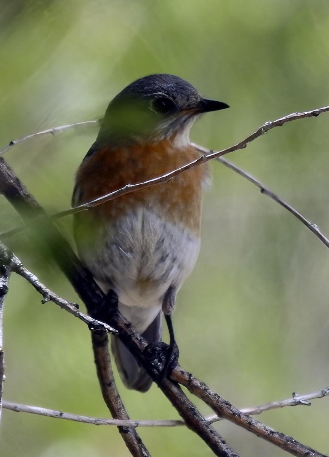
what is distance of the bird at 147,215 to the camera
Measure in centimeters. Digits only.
36.3
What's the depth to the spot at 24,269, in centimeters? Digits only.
25.0
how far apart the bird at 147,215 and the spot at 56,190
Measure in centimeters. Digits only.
13.1
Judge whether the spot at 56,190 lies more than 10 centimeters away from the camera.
yes
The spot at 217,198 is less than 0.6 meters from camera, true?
yes
